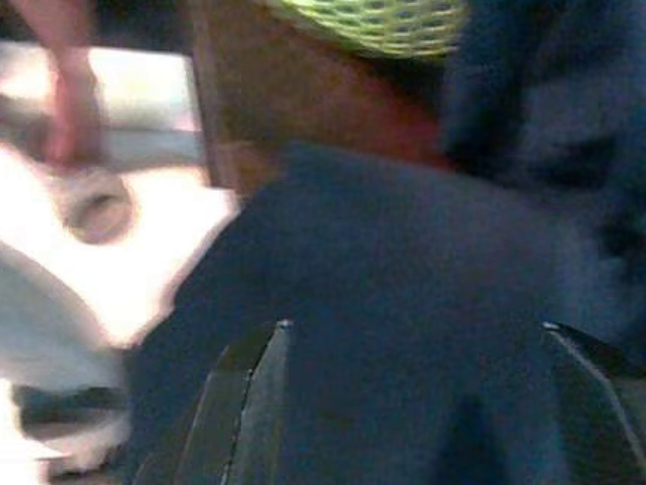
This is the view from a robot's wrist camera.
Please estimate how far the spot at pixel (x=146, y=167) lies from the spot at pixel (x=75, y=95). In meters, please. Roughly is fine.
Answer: 0.15m
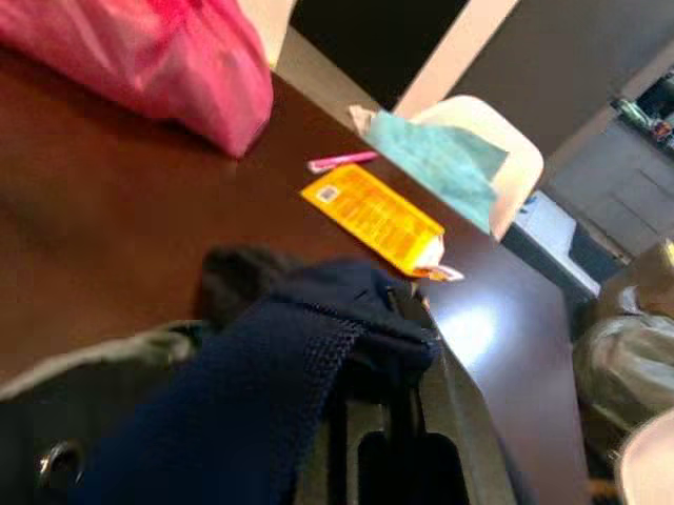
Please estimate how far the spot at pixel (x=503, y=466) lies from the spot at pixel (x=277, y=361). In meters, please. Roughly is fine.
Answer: 0.04m
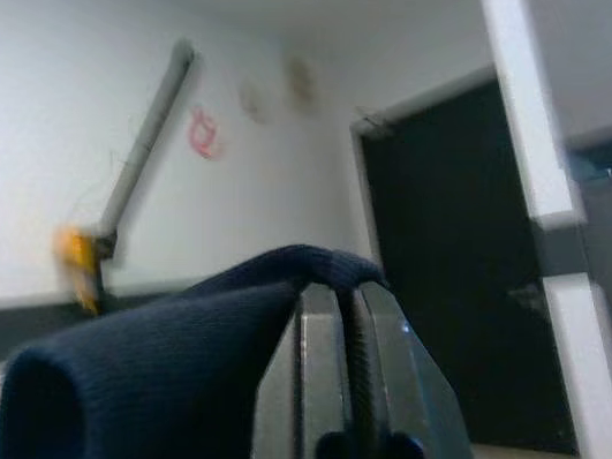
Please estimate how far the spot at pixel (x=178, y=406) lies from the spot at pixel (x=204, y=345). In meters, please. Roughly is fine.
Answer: 0.01m
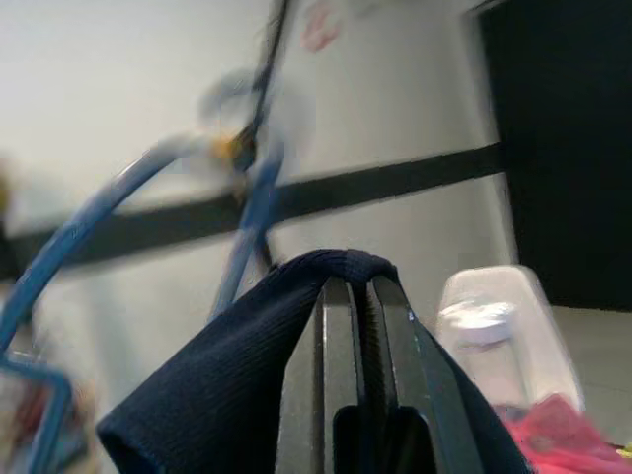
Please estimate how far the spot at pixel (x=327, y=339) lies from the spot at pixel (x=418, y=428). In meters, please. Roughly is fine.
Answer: 0.02m
